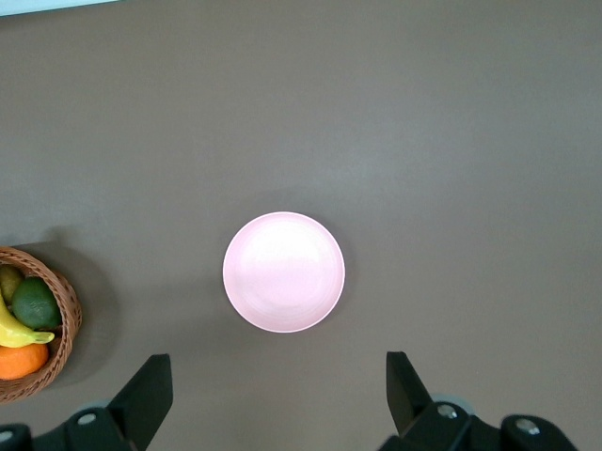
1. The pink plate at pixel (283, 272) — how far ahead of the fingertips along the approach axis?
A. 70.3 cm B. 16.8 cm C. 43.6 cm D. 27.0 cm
C
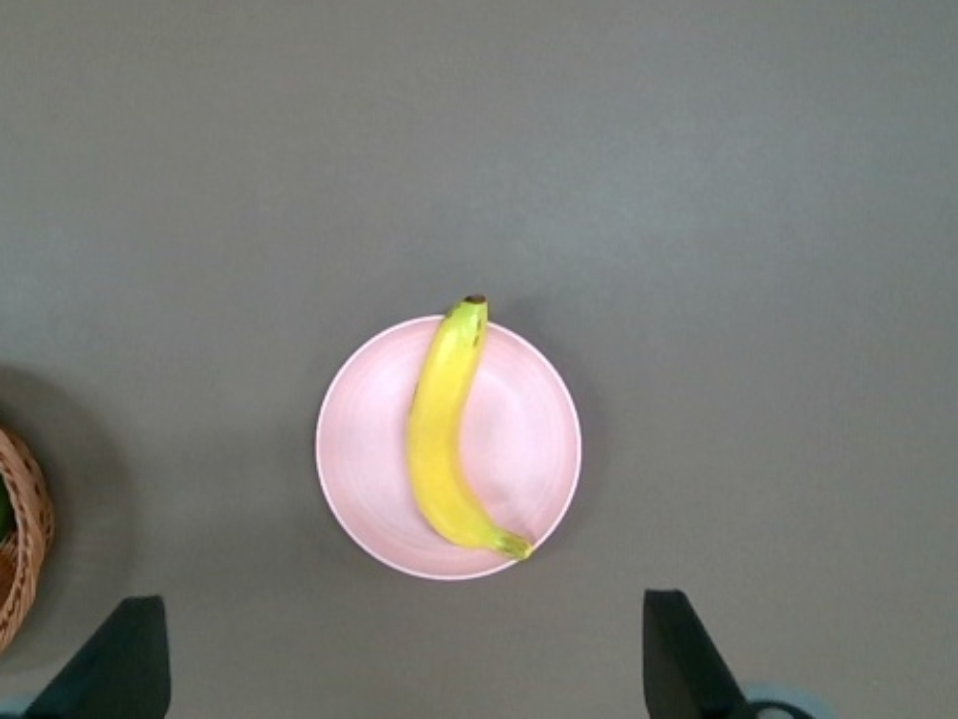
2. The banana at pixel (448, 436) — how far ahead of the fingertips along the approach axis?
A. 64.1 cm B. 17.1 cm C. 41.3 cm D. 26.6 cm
C
